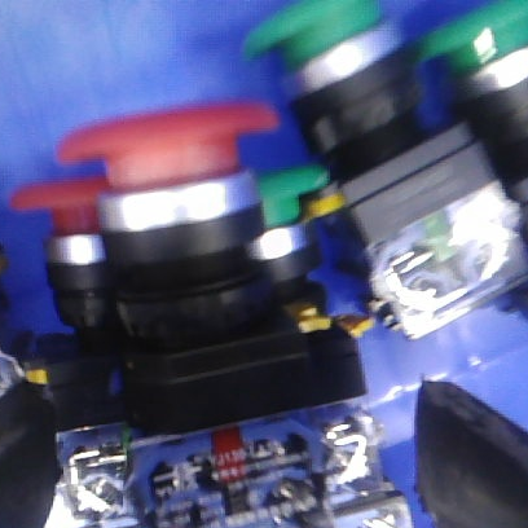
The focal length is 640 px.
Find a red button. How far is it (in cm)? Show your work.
Position in the image: (155, 149)
Endpoints: (164, 112), (176, 183)
Size in pixels = sqrt((176 - 164)**2 + (183 - 112)**2) = 72 px
Physical size ~ 1.1 cm
Distance = focal length * physical size / size in pixels = 640 * 1.1 / 72 = 9.8 cm
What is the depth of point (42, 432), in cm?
10.8
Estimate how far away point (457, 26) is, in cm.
14.1
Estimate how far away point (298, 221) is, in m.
0.133
